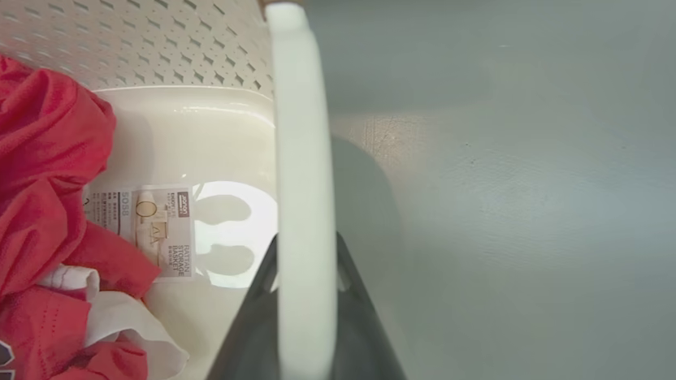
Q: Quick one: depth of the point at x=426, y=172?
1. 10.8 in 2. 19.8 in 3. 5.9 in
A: 1.
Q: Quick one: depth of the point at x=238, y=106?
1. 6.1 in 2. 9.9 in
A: 2.
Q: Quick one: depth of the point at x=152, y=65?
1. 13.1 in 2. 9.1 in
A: 2.
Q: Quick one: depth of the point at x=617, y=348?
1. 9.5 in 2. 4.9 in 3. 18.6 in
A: 1.
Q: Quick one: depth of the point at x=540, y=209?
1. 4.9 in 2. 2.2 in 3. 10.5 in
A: 3.
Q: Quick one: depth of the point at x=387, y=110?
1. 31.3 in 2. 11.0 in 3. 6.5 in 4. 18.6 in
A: 2.
